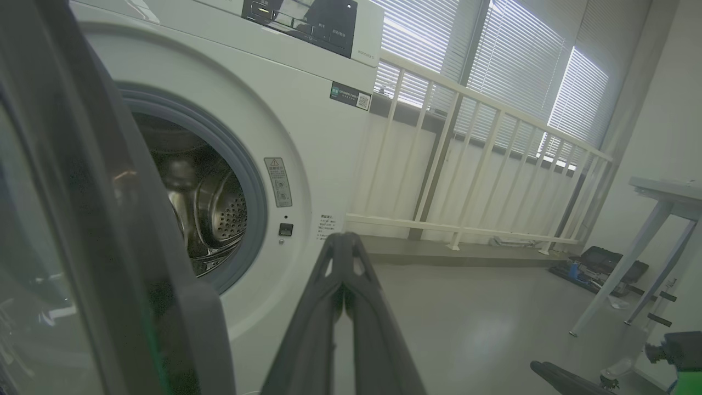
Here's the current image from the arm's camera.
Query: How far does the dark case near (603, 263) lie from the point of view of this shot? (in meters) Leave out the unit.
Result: 1.81
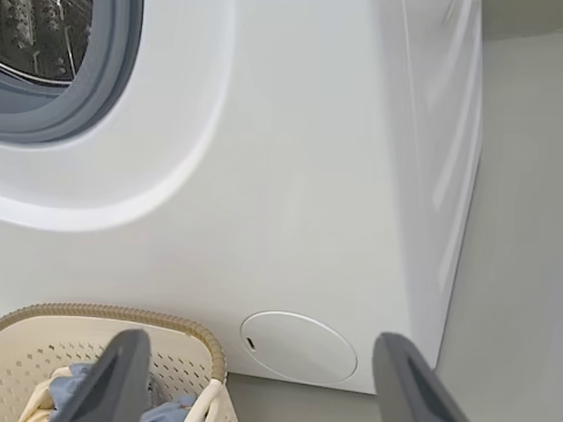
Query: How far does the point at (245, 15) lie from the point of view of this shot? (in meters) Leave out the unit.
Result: 0.29
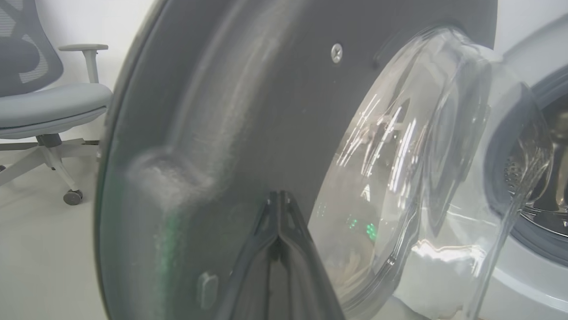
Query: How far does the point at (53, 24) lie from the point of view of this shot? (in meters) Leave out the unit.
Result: 1.08
